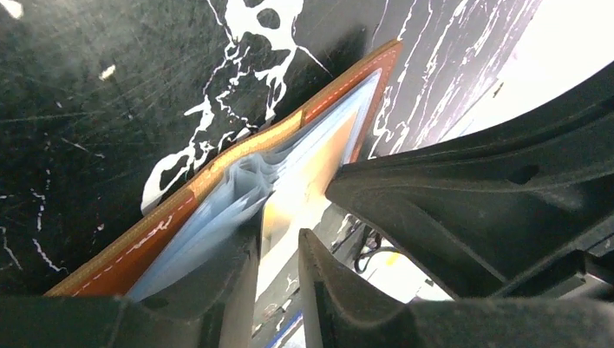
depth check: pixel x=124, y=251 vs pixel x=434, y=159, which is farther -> pixel x=434, y=159
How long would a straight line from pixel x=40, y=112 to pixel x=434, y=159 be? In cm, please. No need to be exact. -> 13
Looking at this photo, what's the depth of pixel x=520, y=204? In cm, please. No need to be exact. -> 13
